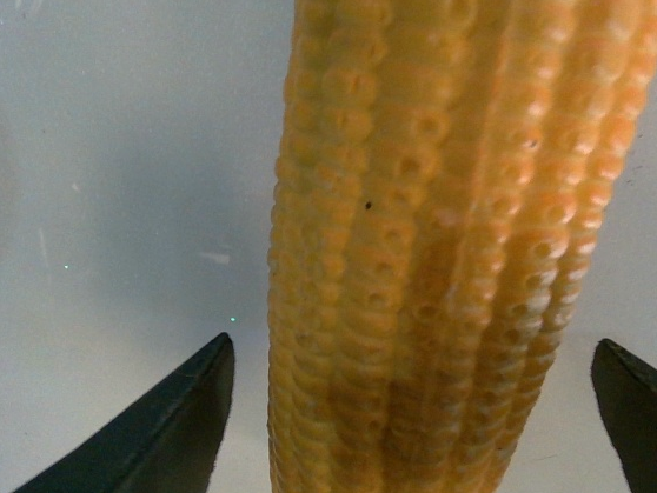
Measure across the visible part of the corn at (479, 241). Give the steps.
Real size: about 4.6 cm
Edges: (272, 221), (591, 253)
Size in pixels = sqrt((591 - 272)^2 + (253 - 221)^2) = 321 px
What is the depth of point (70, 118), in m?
0.104
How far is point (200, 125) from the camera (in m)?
0.103
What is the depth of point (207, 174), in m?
0.107
